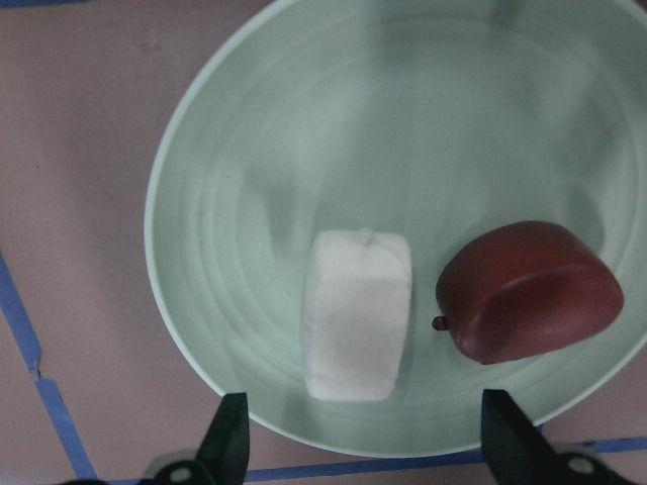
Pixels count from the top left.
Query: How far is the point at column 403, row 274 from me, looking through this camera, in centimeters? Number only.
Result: 15.6
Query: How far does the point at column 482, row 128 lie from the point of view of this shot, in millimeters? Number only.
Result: 171
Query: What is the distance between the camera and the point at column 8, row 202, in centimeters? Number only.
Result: 18.0
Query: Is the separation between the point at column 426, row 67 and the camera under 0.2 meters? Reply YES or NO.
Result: YES
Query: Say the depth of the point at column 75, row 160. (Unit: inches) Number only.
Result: 6.8
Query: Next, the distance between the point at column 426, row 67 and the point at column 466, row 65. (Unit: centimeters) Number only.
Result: 1.4
